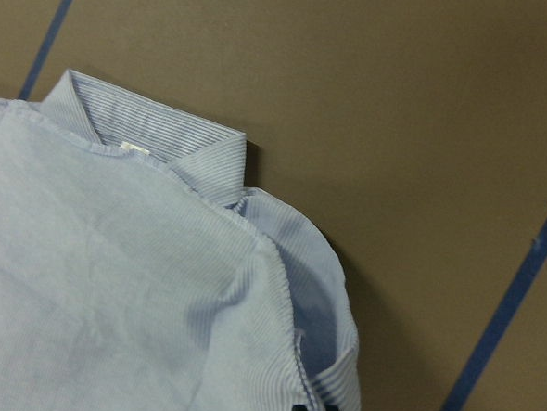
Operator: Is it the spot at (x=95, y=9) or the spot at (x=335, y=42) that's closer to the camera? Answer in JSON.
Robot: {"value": "spot at (x=335, y=42)"}
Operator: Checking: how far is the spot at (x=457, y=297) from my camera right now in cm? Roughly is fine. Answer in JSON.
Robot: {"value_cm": 26}
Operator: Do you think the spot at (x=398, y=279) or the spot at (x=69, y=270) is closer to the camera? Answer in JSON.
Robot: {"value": "spot at (x=398, y=279)"}
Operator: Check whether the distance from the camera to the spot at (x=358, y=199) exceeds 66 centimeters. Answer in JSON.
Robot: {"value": false}
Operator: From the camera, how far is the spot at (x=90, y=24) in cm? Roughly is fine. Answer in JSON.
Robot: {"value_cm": 35}
